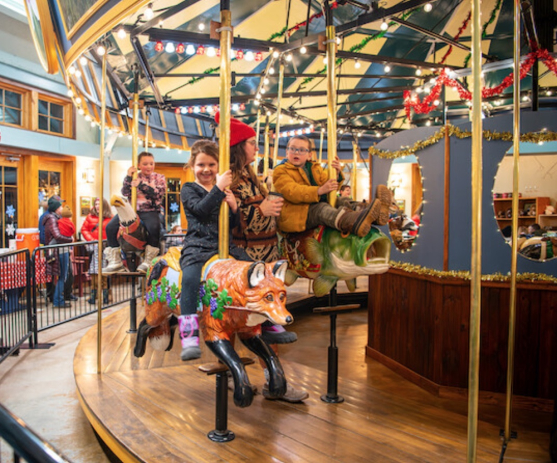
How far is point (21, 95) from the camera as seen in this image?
30.1 ft

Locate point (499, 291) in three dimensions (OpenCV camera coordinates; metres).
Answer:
(1.69, 0.46, 3.77)

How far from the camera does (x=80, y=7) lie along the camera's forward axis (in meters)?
2.30

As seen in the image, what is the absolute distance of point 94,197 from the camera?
1129 cm

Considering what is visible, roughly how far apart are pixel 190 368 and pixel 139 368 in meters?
0.39

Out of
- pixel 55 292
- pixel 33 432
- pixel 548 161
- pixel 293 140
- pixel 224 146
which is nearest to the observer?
pixel 33 432

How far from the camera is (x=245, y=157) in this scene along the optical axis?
9.34 ft

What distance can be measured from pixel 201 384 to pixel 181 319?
125 cm

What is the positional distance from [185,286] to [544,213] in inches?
114

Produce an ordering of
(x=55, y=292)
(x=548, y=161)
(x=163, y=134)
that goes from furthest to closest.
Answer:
(x=163, y=134), (x=55, y=292), (x=548, y=161)

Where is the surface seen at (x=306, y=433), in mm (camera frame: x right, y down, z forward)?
(150, 1077, 2633)

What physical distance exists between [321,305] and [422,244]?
3.42 meters

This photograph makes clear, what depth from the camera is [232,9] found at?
20.3 feet

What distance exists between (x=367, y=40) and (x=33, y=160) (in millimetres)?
6608

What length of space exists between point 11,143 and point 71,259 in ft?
8.99

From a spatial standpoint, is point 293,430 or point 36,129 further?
point 36,129

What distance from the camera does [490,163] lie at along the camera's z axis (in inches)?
151

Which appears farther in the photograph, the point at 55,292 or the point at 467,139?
the point at 55,292

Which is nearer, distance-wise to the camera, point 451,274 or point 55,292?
point 451,274

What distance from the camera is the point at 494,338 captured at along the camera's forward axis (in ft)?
12.6

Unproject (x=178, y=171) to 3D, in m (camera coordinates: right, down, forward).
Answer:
(-2.56, -1.53, 12.64)

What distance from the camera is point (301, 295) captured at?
23.6 ft

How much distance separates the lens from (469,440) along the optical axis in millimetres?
1527
